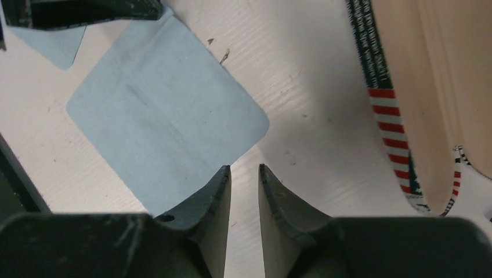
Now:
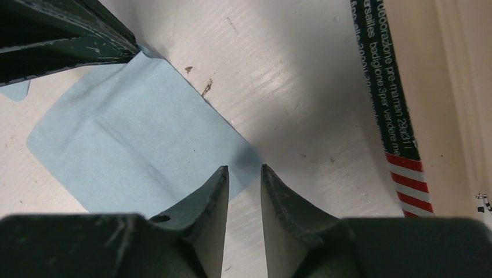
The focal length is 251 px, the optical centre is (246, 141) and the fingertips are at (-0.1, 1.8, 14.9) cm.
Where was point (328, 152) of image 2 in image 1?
[326, 113]
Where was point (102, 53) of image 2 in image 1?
[136, 9]
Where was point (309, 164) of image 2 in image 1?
[310, 123]
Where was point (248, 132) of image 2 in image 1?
[258, 95]
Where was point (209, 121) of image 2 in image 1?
[225, 86]
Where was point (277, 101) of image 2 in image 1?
[283, 69]
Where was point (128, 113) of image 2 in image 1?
[156, 78]
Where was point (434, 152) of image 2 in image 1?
[416, 110]
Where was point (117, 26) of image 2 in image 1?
out of view
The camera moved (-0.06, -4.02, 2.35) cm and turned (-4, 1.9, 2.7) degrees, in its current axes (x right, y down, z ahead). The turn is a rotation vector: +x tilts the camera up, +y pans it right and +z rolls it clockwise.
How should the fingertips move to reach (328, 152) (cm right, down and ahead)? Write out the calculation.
Same point in image 1: (326, 113)
Lens distortion: small
With the camera's turn undone = (326, 113) rotated by (4, -1.9, -2.7) degrees = (316, 92)
Disparity in y = 92 − 152 = -60 px
Pixels from centre = 92 − 141 = -49 px
Depth = (focal length × move down − pixels from centre × move ahead) / disparity = (251 × (-4.02) − (-49) × 2.35) / (-60) = (-1009.02 − (-115.15)) / (-60) = -893.87 / (-60) = 14.9 cm
Right of the camera = (x − centre x) × depth / focal length = (328 − 246) × 14.9 / 251 = 4.9 cm
Down from the camera = (y − centre y) × depth / focal length = (152 − 141) × 14.9 / 251 = 0.7 cm
Offset = (right, down, depth) − fingertips = (4.9, 0.7, 14.9) − (-0.1, 1.8, 14.9) = (5.0, -1.1, 0.0) cm
Between the fingers? no
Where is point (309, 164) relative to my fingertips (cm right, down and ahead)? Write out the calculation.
Same point in image 1: (310, 123)
Lens distortion: small
With the camera's turn undone = (310, 123) rotated by (4, -1.9, -2.7) degrees = (300, 103)
Disparity in y = 103 − 164 = -61 px
Pixels from centre = 103 − 141 = -38 px
Depth = (focal length × move down − pixels from centre × move ahead) / disparity = (251 × (-4.02) − (-38) × 2.35) / (-61) = (-1009.02 − (-89.3)) / (-61) = -919.72 / (-61) = 15.1 cm
Right of the camera = (x − centre x) × depth / focal length = (309 − 246) × 15.1 / 251 = 3.8 cm
Down from the camera = (y − centre y) × depth / focal length = (164 − 141) × 15.1 / 251 = 1.4 cm
Offset = (right, down, depth) − fingertips = (3.8, 1.4, 15.1) − (-0.1, 1.8, 14.9) = (3.9, -0.4, 0.2) cm
Between the fingers? maybe
